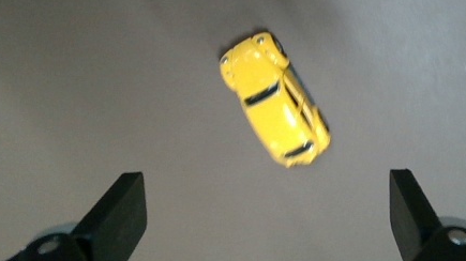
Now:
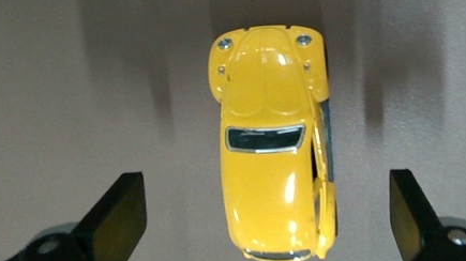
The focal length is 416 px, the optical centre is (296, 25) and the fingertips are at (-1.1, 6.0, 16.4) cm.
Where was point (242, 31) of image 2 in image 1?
[232, 52]
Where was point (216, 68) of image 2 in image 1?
[225, 73]
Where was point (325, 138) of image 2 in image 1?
[297, 82]
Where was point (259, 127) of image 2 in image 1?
[257, 91]
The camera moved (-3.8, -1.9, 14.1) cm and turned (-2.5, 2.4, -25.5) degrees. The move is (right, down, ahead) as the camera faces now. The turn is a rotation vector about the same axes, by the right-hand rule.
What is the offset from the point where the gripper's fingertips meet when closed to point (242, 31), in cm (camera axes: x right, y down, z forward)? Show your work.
Match in image 1: (232, 52)
Lens distortion: small
Corrected for the turn = (232, 52) rotated by (2.5, -2.4, 25.5) degrees = (213, 0)
Parallax in y = 0 − 31 = -31 px
Pixels from centre = 0 − 25 = -25 px
Depth = (focal length × move down − pixels from centre × move ahead) ÷ parallax = (416 × (-1.9) − (-25) × 14.1) ÷ (-31) = (-790.4 − (-352.5)) ÷ (-31) = -437.9 ÷ (-31) = 14.1 cm
Right of the camera = (x − centre x) × depth ÷ focal length = (242 − 296) × 14.1 ÷ 416 = -1.8 cm
Down from the camera = (y − centre y) × depth ÷ focal length = (31 − 25) × 14.1 ÷ 416 = 0.2 cm
From the fingertips = (right, down, depth) − fingertips = (-1.8, 0.2, 14.1) − (-1.1, 6.0, 16.4) = (-0.7, -5.8, -2.3) cm
Between the fingers? no
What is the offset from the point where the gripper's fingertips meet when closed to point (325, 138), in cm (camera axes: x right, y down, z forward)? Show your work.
Match in image 1: (297, 82)
Lens distortion: small
Corrected for the turn = (297, 82) rotated by (2.5, -2.4, 25.5) degrees = (260, 55)
Parallax in y = 55 − 138 = -83 px
Pixels from centre = 55 − 25 = 30 px
Depth = (focal length × move down − pixels from centre × move ahead) ÷ parallax = (416 × (-1.9) − 30 × 14.1) ÷ (-83) = (-790.4 − 423) ÷ (-83) = -1213.4 ÷ (-83) = 14.6 cm
Right of the camera = (x − centre x) × depth ÷ focal length = (325 − 296) × 14.6 ÷ 416 = 1.0 cm
Down from the camera = (y − centre y) × depth ÷ focal length = (138 − 25) × 14.6 ÷ 416 = 4.0 cm
From the fingertips = (right, down, depth) − fingertips = (1.0, 4.0, 14.6) − (-1.1, 6.0, 16.4) = (2.1, -2.0, -1.8) cm
Between the fingers? no
